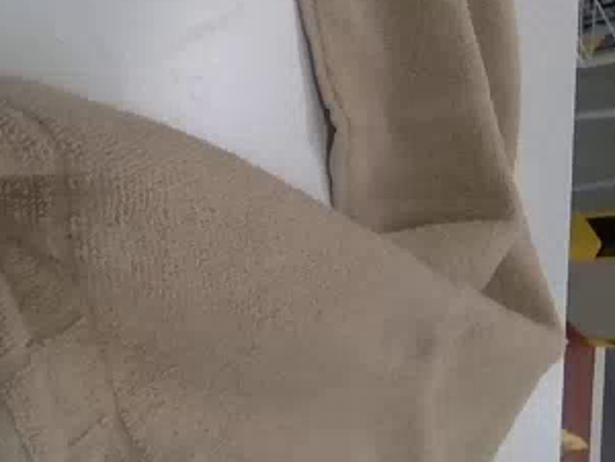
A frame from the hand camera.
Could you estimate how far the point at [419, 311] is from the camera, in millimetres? I'd say 308 mm.
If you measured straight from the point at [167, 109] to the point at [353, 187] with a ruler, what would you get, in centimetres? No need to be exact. It comes to 11 cm.
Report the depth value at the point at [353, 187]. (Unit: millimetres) The point at [353, 187] sits about 354 mm away.
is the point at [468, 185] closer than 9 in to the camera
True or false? False
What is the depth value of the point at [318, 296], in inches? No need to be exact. About 10 in.
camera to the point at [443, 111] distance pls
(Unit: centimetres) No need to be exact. It's roughly 37 cm from the lens.
